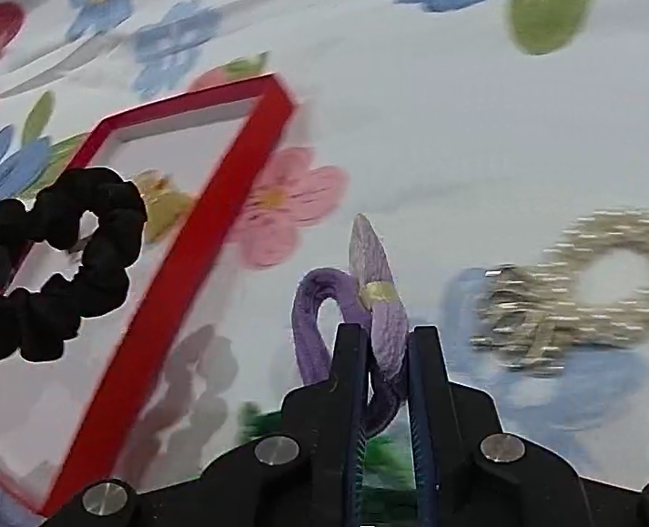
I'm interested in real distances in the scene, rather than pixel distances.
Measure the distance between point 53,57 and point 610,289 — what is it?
621 mm

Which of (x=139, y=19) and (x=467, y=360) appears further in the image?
(x=139, y=19)

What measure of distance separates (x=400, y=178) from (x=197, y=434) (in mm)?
157

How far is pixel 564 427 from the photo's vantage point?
0.176 metres

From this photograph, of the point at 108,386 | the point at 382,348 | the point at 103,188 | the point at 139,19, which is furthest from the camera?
the point at 139,19

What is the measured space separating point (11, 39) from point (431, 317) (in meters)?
0.705

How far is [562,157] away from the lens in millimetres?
235

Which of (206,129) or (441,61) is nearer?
(441,61)

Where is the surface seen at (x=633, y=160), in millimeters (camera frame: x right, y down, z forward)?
(135, -43, 216)

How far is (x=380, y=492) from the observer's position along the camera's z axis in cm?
18.1

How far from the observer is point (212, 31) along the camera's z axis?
450 millimetres

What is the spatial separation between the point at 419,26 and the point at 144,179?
7.91 inches

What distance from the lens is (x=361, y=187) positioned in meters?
0.282

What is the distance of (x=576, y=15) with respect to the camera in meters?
0.272

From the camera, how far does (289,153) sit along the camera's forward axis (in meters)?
0.327

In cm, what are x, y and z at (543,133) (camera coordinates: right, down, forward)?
(10.4, -6.1, 24.7)

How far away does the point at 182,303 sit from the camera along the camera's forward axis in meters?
0.285

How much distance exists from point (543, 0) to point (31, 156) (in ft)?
1.587

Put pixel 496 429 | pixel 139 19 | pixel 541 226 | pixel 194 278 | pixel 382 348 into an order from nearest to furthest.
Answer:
pixel 496 429, pixel 382 348, pixel 541 226, pixel 194 278, pixel 139 19

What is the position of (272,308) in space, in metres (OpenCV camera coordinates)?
(-0.025, 0.021, 0.267)

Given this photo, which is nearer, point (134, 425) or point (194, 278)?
point (134, 425)

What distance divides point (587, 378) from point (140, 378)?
0.201 m

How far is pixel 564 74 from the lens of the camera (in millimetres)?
258
